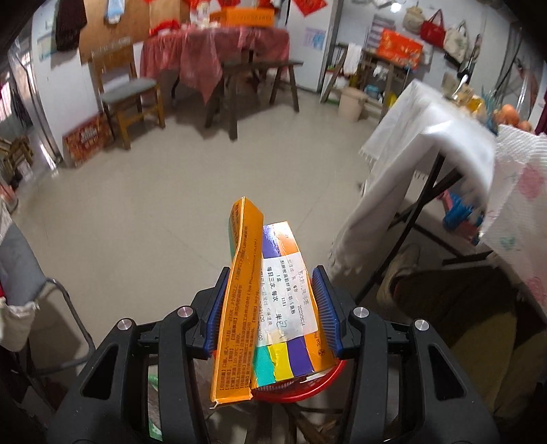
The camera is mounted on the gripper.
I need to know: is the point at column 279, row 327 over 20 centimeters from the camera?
no

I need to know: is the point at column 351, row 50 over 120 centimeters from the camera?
yes

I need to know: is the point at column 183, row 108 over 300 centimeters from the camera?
no

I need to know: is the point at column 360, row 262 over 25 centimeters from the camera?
yes

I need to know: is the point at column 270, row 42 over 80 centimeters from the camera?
yes

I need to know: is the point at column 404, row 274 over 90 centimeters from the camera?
no

